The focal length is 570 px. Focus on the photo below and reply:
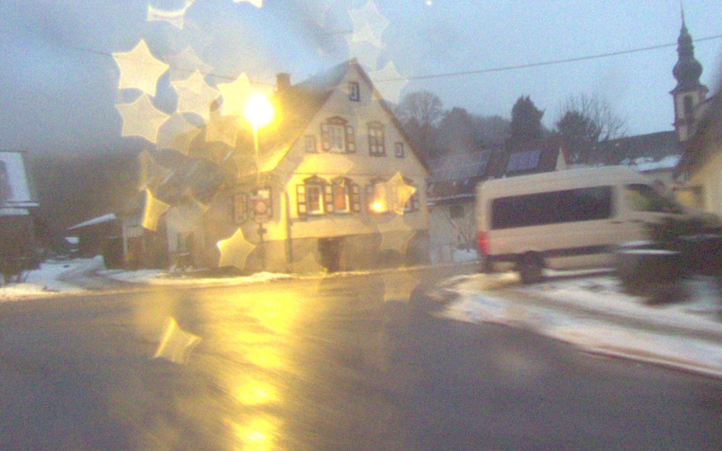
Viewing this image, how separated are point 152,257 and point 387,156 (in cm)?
1658

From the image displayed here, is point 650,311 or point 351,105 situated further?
point 351,105

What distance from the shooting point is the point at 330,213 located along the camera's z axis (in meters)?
25.9

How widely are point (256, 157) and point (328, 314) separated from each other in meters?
13.2

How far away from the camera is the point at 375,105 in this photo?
28213 mm

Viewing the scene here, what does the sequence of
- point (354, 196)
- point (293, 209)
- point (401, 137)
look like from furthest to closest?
point (401, 137) → point (354, 196) → point (293, 209)

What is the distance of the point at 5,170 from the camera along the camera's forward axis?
59485mm

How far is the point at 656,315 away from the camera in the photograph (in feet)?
27.1

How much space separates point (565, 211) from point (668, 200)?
7.53 feet

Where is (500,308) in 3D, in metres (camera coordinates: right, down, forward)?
(2.65, 1.53, 10.60)

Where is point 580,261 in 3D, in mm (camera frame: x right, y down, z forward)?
(5133, 829, 12934)

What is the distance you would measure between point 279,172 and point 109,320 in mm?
13661

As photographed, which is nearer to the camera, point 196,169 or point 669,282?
point 669,282

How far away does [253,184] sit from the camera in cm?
2333

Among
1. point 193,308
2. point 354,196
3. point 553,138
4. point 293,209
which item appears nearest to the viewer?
point 193,308

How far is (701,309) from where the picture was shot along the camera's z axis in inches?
308

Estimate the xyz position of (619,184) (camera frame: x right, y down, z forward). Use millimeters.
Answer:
(6042, -921, 12798)

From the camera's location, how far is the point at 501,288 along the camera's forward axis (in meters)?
14.3

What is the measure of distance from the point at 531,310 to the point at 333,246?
16.9 metres

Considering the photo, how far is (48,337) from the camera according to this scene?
9.18m

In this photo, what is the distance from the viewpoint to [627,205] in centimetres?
1269

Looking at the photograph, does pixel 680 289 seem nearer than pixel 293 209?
Yes

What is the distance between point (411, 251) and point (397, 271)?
1524 mm
